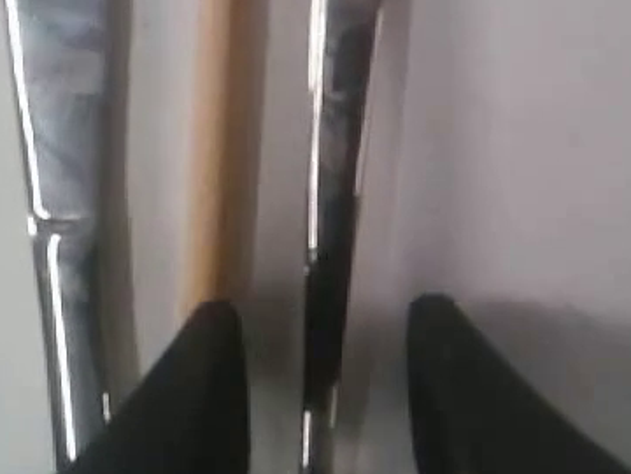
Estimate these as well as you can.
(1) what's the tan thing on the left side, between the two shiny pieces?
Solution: a thin stick, likely wooden
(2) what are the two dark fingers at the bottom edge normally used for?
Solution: they're used to grip and pick things up.
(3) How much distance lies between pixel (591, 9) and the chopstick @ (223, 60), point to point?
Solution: 5 cm.
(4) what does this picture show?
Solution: a blurry close-up of two shiny metal utensils and a thin tan stick on a pale surface, with two dark gripper fingers at the bottom.
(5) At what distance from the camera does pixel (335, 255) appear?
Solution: 13 cm.
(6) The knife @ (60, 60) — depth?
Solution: 13 cm.
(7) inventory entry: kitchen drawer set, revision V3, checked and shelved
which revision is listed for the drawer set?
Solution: the drawer set is listed as revision V3.
